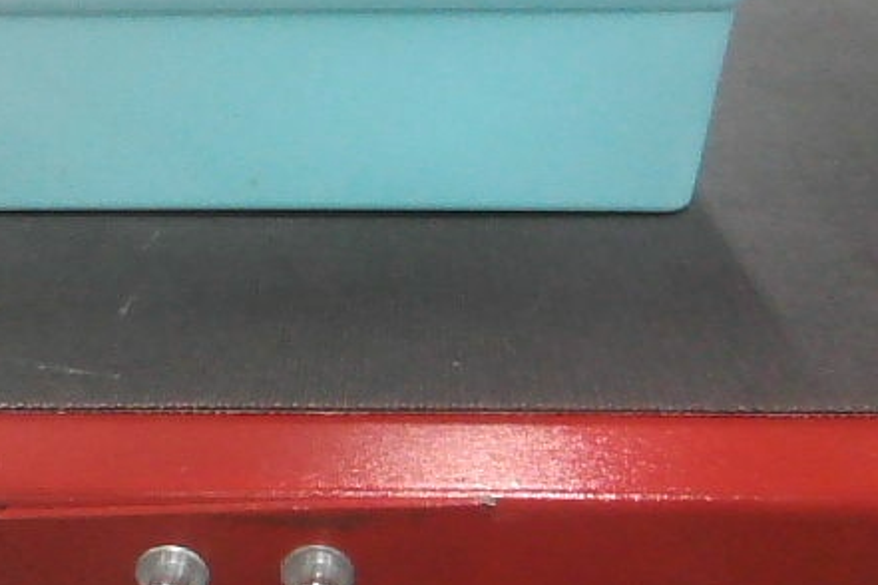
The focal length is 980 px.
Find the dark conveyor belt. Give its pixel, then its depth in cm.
(847, 209), 39.4 cm
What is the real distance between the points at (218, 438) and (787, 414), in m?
0.16
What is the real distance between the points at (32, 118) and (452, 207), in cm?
16.8
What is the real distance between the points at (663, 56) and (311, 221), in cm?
15.0
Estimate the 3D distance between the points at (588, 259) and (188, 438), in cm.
16.2
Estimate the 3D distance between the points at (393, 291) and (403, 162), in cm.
6.0
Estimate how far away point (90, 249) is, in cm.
37.6
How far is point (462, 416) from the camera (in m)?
0.28
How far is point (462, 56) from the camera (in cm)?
36.4
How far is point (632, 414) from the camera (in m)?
0.28
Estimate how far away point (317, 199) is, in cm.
39.2
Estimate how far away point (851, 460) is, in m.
0.27
